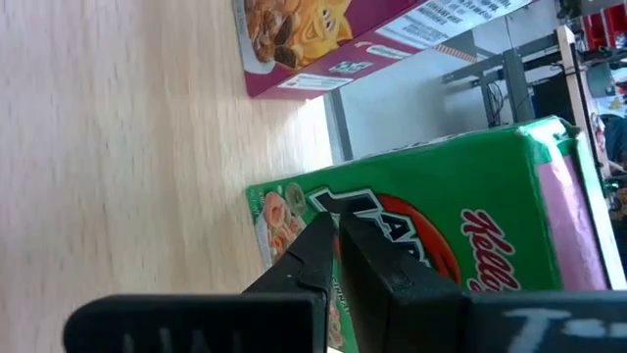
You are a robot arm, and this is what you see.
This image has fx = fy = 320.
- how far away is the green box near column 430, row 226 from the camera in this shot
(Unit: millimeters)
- 93 mm.
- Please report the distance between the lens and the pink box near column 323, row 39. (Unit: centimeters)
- 12.0 cm.
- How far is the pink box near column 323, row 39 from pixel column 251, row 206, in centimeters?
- 8.1 cm.
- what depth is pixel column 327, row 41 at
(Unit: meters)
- 0.118 m.
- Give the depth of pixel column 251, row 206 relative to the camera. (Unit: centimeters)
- 15.4 cm.
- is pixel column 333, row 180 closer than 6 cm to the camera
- No.
